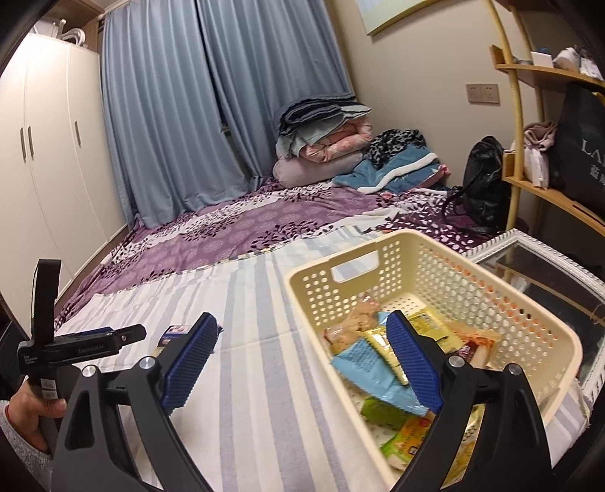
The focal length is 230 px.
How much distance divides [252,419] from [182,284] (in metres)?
0.586

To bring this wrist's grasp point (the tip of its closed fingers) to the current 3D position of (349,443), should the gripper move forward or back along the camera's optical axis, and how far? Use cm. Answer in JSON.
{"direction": "forward", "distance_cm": 3.5}

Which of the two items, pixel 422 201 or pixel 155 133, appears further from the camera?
pixel 155 133

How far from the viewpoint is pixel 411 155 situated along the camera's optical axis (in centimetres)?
104.1

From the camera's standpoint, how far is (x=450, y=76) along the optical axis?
2.180ft

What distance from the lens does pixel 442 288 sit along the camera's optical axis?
257mm

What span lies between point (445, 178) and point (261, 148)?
119.8 cm

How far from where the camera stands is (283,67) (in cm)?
133.5

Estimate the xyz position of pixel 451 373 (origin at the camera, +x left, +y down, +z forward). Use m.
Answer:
(-0.052, 0.043, 0.060)

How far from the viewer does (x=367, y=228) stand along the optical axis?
766 millimetres

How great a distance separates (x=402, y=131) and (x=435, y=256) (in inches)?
44.07

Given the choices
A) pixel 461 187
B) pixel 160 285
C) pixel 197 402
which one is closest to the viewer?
pixel 197 402

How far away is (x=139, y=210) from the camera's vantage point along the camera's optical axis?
136.7 centimetres

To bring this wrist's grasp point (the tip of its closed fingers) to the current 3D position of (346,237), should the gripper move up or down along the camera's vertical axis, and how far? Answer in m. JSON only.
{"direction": "up", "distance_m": 0.075}

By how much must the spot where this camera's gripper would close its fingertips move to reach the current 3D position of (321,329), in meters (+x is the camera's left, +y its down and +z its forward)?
(-0.027, 0.075, 0.187)

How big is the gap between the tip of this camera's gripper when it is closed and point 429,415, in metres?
0.138

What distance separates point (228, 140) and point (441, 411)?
1609 millimetres

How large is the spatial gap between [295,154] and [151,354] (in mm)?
1237

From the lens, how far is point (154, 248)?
1064mm

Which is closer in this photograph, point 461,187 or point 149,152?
point 461,187

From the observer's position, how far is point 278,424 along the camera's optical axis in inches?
7.84

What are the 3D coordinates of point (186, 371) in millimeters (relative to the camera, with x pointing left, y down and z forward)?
(46, 48, 75)

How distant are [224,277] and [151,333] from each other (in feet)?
0.771

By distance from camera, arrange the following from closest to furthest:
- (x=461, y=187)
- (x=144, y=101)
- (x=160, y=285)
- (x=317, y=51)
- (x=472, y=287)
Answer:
(x=472, y=287) < (x=160, y=285) < (x=461, y=187) < (x=144, y=101) < (x=317, y=51)

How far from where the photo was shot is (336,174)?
4.383ft

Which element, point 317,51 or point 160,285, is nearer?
point 160,285

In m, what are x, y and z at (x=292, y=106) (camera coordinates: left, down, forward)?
(0.050, -0.799, 1.123)
